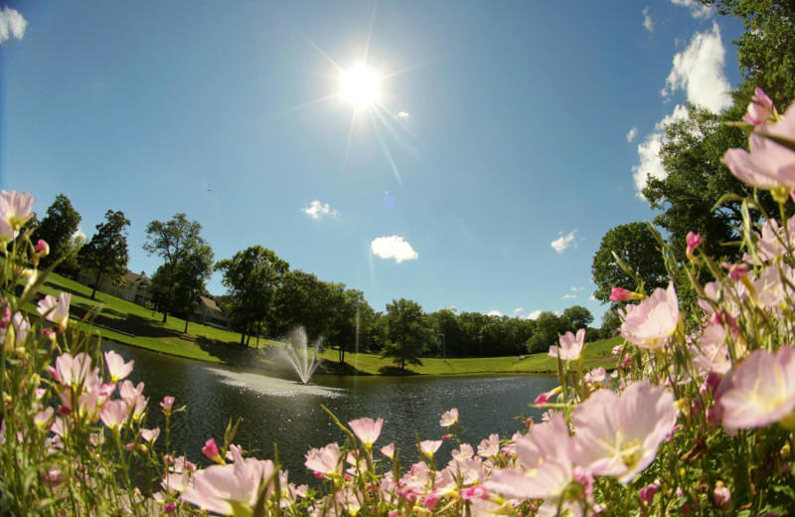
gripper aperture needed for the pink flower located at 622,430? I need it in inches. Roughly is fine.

2

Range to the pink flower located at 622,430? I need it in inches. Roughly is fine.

8

